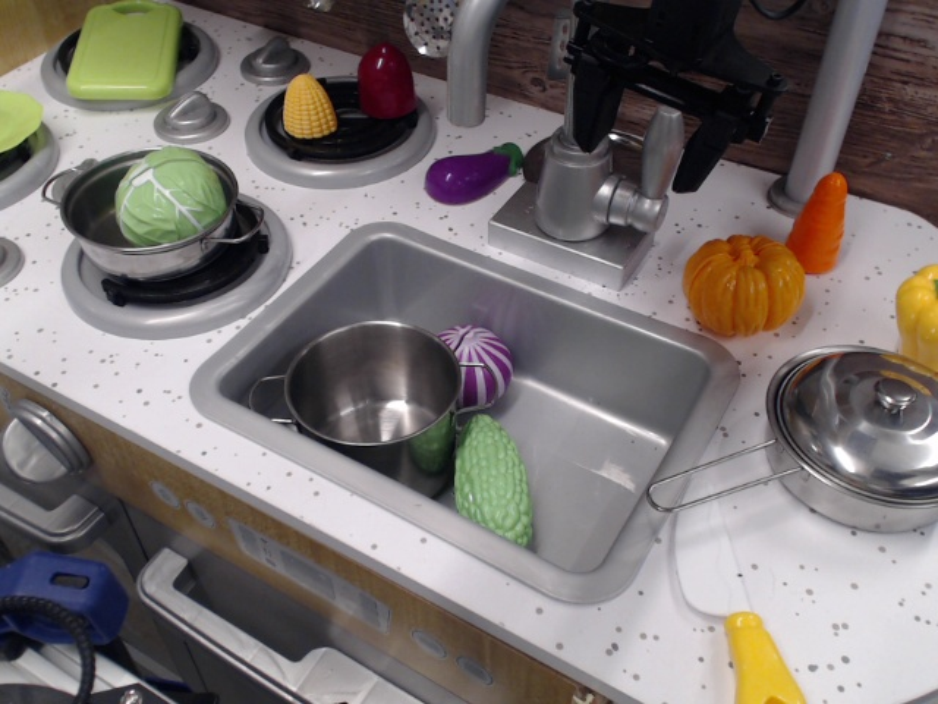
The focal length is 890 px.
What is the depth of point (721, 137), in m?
0.403
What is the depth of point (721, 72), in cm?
39.3
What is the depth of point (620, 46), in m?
0.432
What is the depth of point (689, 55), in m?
0.390
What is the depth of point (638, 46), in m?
0.402
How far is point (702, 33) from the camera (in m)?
0.382
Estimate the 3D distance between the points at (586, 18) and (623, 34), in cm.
2.0
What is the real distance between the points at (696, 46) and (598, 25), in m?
0.050
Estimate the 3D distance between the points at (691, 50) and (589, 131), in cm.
7.2
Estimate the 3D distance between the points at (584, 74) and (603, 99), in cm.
1.9
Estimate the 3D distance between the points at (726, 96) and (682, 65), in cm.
2.5
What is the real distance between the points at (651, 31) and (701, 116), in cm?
4.4
